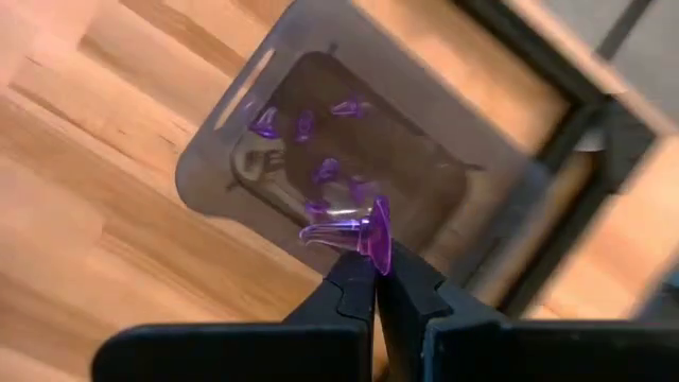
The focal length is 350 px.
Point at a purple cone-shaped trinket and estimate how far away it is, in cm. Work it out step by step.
Position in the image: (262, 127)
Edge pixels: (261, 116), (280, 136)
Apparent size = sqrt((280 - 261)^2 + (136 - 116)^2) = 28 px
Real size ≈ 2.0 cm
Distance = focal length * real size / apparent size = 350 * 2.0 / 28 = 25.0 cm
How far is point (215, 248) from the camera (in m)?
0.272
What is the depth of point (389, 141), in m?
0.274
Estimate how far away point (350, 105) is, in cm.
26.5
